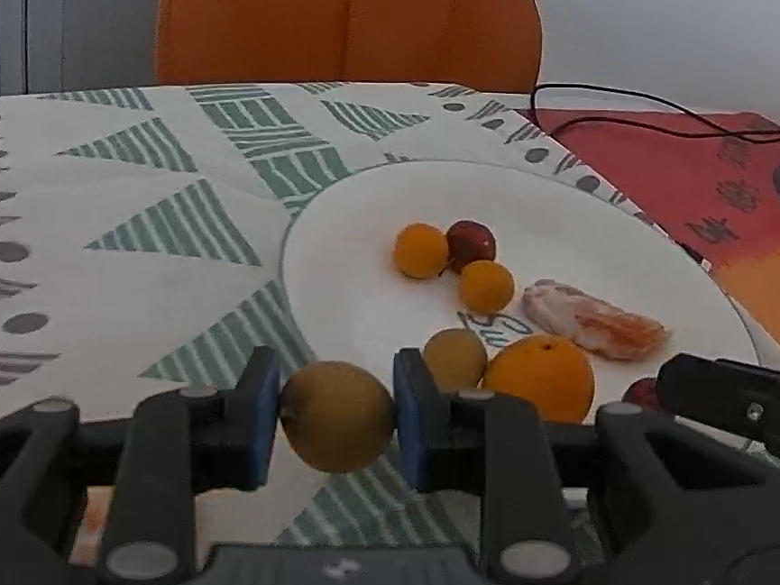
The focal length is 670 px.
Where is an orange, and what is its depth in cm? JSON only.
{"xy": [419, 251], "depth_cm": 29.5}
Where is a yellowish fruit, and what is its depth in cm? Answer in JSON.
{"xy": [484, 288], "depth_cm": 28.3}
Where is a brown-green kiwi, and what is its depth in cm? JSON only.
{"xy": [334, 411], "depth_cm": 12.7}
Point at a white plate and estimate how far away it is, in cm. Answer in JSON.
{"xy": [354, 309], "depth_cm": 26.1}
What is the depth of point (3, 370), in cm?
21.5
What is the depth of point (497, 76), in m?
0.776
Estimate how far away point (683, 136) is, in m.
0.573
